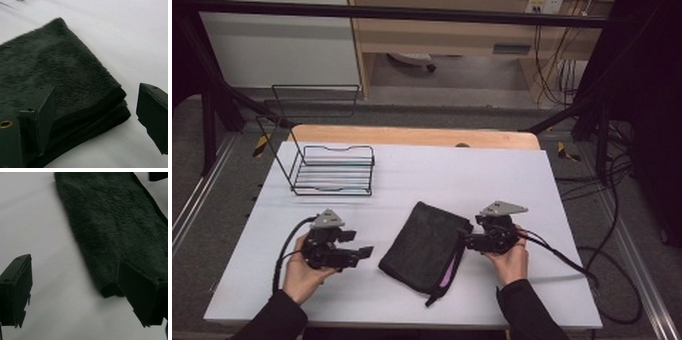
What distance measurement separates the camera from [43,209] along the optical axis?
0.200 meters

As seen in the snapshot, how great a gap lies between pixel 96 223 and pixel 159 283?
0.132m

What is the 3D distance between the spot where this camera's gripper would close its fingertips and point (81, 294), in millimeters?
58

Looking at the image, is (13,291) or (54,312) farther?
(54,312)

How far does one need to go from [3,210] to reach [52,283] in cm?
11.1

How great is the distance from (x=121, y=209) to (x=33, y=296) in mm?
168

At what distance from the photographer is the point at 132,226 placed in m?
0.214

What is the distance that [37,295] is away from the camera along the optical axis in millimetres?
142

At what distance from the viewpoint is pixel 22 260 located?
0.086 metres

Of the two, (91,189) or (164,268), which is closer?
(164,268)

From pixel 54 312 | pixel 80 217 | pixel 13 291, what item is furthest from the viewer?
pixel 80 217

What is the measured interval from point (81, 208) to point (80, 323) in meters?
0.135

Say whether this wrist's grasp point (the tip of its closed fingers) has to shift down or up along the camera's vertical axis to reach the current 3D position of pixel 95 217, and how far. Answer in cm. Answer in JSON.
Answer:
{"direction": "up", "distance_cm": 5.6}

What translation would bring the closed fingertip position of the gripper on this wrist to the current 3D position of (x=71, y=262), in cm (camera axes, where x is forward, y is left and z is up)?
(6.2, 0.7, 0.0)

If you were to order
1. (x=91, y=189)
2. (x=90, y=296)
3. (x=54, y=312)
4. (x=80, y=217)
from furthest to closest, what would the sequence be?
(x=91, y=189) > (x=80, y=217) > (x=90, y=296) > (x=54, y=312)

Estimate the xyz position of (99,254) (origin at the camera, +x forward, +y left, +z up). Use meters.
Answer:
(0.177, -0.017, 0.001)

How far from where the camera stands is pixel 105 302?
165mm

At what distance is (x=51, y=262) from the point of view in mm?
166

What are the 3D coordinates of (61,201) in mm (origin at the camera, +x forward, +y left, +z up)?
(220, 34, 81)

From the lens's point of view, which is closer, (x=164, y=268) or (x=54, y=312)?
(x=54, y=312)

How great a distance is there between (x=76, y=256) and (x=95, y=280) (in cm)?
3.5

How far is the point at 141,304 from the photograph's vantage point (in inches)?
3.26

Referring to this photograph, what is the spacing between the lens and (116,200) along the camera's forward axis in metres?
0.232

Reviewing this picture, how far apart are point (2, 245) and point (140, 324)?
0.549 feet

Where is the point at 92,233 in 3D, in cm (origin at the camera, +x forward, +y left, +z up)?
(18.6, -1.0, 2.6)

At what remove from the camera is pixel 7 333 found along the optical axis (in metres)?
0.118

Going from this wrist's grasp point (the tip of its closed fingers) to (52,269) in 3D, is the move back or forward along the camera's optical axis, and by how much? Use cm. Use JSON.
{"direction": "forward", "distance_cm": 4.9}
